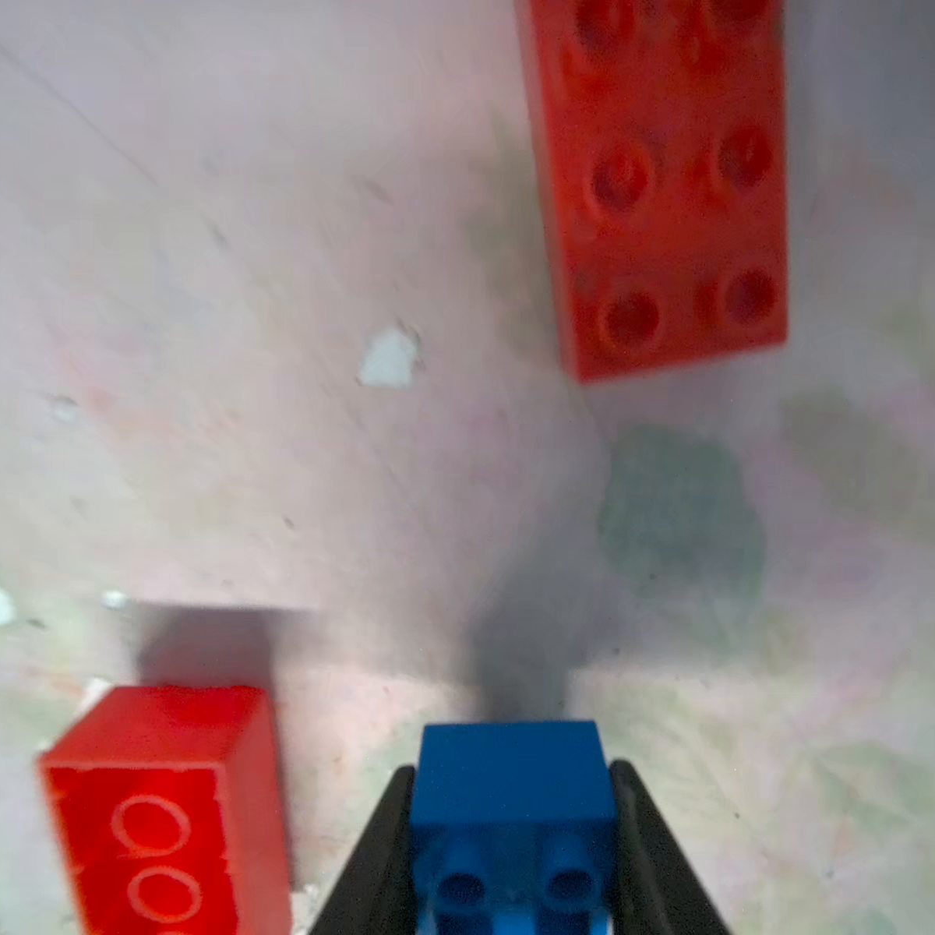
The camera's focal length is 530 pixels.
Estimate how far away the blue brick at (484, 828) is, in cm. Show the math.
True span ~ 3.0 cm
Endpoints: (411, 828), (615, 828)
Span in pixels = 615 - 411 = 204 px
Distance from the camera = focal length * true span / span in pixels = 530 * 3.0 / 204 = 7.8 cm
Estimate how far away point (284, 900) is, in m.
0.119
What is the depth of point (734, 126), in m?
0.069
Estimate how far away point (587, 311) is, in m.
0.074
